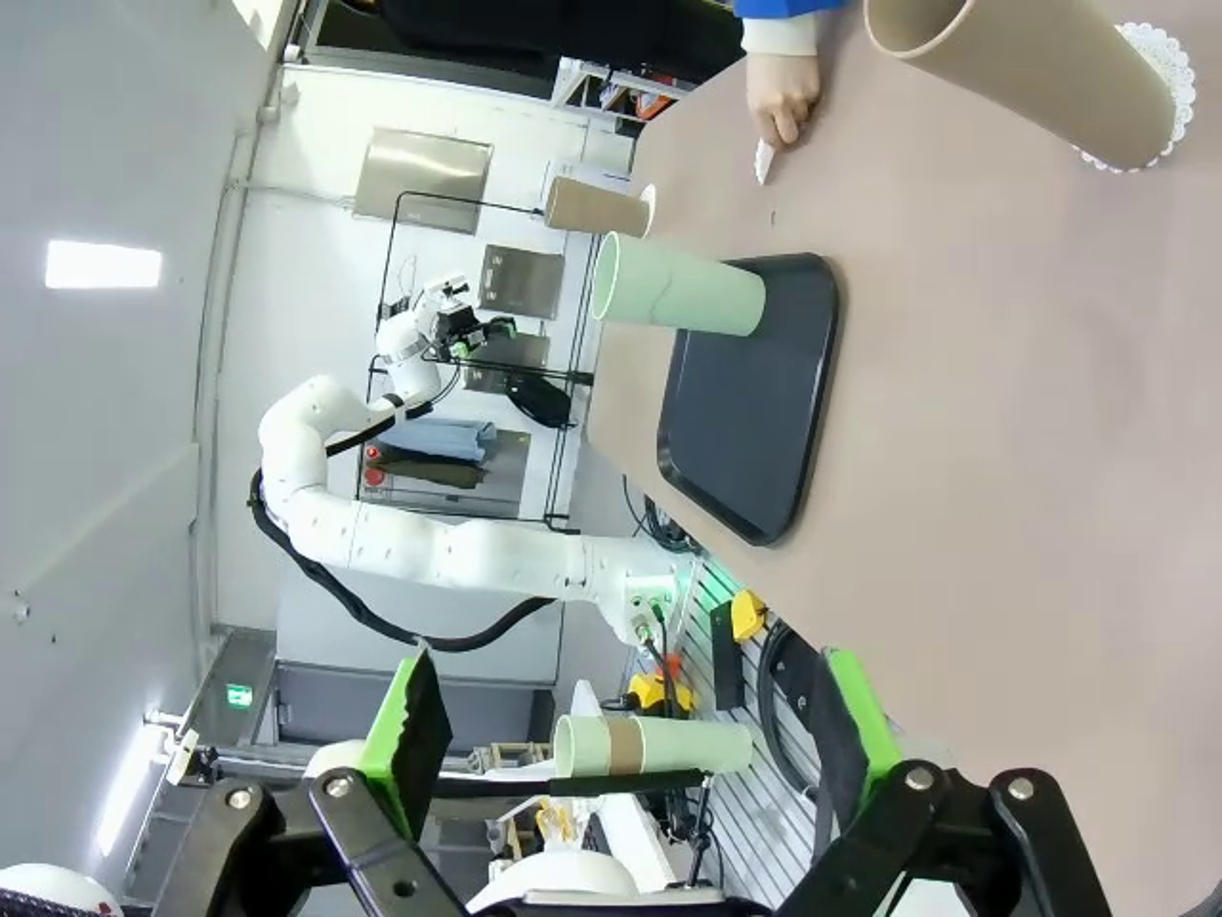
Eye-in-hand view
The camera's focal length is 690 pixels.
How far do you reckon the mint cup at (646, 281) is from the black tray at (745, 396)?
A) 16 cm
B) 8 cm
C) 33 cm
D) 69 cm

A) 16 cm

For a two-finger grasp, how wide is the mint cup at (646, 281)?
A) 13 cm
B) 7 cm

B) 7 cm

Length of the mint cup at (646, 281)?
A) 17 cm
B) 9 cm
C) 33 cm

A) 17 cm

